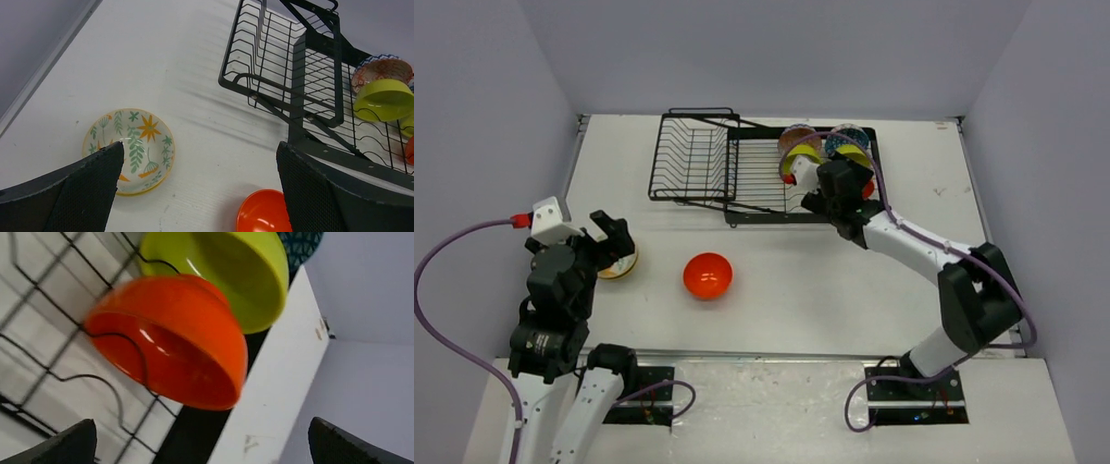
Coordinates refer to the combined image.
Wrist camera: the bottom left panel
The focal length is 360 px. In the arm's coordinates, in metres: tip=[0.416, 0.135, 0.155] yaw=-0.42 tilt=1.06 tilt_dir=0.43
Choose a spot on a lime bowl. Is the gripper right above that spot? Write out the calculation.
Lime bowl: pixel (221, 254)
Going straight down, the gripper lands at: (55, 380)
Error right in the image ≈ 0.116 m
Error up in the image ≈ 0.088 m
Image right, in the arm's axes = (cos(yaw), sin(yaw)) = (cos(-0.42), sin(-0.42)) = (0.913, -0.408)
Image up, in the arm's axes = (-sin(yaw), cos(yaw)) = (0.408, 0.913)
Move = error right × image right + error up × image up = 0.116 × (0.913, -0.408) + 0.088 × (0.408, 0.913) = (0.142, 0.033) m
Target = tip + move = (0.416, 0.135) + (0.142, 0.033) = (0.558, 0.168) m
Length of the move = √(0.142² + 0.033²) = 0.146 m
Lined up (within 0.02 m)? 0.146 ≥ 0.02, so no
